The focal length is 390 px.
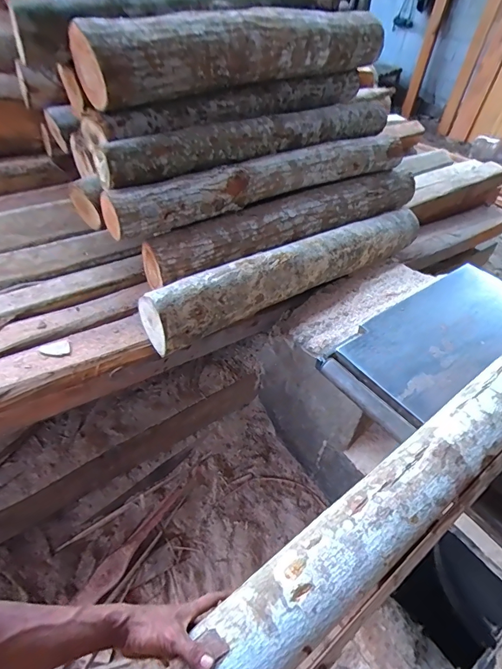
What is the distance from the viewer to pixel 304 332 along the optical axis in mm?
1163

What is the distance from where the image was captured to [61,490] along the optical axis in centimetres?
118.5

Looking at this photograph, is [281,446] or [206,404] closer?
[206,404]

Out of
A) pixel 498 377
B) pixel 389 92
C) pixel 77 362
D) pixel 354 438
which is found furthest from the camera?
pixel 389 92

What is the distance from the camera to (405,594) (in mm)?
1421

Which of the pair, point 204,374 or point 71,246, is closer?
point 71,246

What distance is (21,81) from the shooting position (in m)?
1.076

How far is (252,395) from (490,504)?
3.013 feet

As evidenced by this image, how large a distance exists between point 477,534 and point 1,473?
130.9cm

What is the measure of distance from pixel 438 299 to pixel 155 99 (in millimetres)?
978

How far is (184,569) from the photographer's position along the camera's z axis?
50.01 inches

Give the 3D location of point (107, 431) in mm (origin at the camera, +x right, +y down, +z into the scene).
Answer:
(-457, 308, 1241)

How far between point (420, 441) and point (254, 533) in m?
0.888

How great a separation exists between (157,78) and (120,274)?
0.563m

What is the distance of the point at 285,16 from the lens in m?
1.154

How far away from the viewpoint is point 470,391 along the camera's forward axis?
750 millimetres

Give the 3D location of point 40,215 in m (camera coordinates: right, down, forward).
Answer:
(-0.718, -0.405, 1.326)

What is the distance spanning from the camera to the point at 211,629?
0.490 metres

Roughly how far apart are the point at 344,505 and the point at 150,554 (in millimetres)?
942

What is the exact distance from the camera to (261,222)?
122.3cm

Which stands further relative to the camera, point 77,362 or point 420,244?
point 420,244

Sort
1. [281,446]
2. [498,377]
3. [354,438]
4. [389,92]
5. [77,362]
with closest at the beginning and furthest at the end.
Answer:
1. [498,377]
2. [77,362]
3. [354,438]
4. [281,446]
5. [389,92]

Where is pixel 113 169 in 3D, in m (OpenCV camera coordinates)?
(-0.352, -0.423, 0.997)
